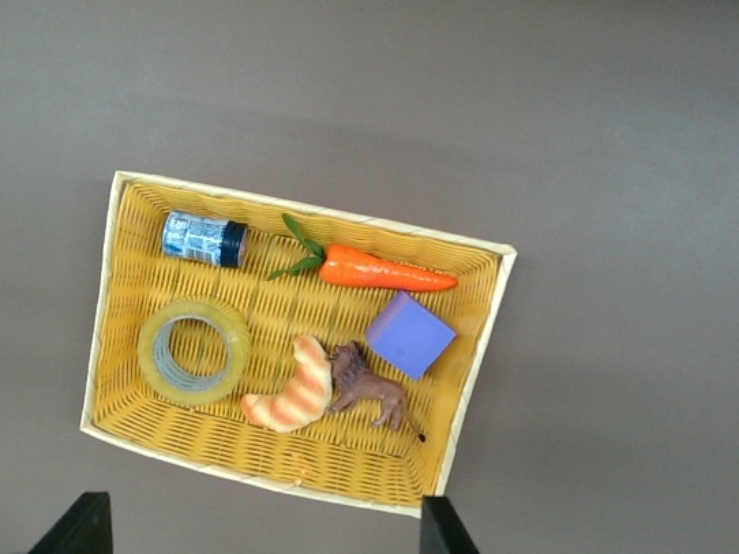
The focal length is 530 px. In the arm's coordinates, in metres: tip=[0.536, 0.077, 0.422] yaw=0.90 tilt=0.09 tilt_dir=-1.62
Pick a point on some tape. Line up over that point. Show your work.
Tape: pixel (188, 389)
Where the gripper would land: (320, 306)
Gap right in the image ~ -0.137 m
Gap up in the image ~ -0.081 m
Image right, in the arm's axes = (cos(yaw), sin(yaw)) = (cos(0.90), sin(0.90)) = (0.622, 0.783)
Image up, in the arm's axes = (-sin(yaw), cos(yaw)) = (-0.783, 0.622)
Move = gap right * image right + gap up * image up = -0.137 * (0.622, 0.783) + (-0.081) * (-0.783, 0.622) = (-0.022, -0.158) m
Target = tip + move = (0.536, 0.077) + (-0.022, -0.158) = (0.514, -0.081) m
Distance to move = sqrt((-0.022)**2 + (-0.158)**2) = 0.160 m
Already lined up (within 0.02 m)? 0.160 >= 0.02, so no
